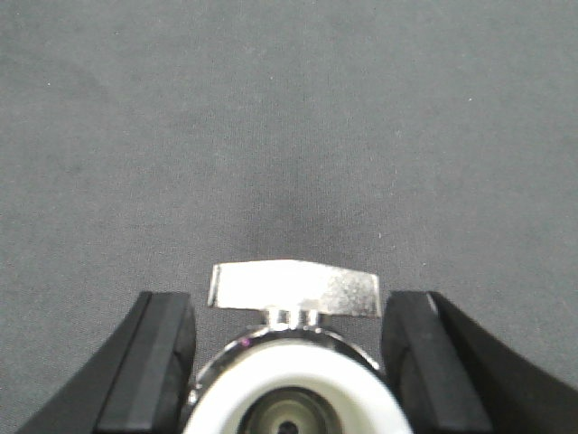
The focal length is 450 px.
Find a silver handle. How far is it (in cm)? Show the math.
Location: (294, 289)
Endpoints: (293, 259), (293, 325)
Apparent span = 325 − 259 = 66 px
Actual span ≈ 1.7 cm
Depth = focal length × actual span ÷ apparent span = 450 × 1.7 ÷ 66 = 11.6 cm
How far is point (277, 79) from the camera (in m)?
0.515
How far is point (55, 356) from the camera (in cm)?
34.9
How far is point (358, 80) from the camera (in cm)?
51.1
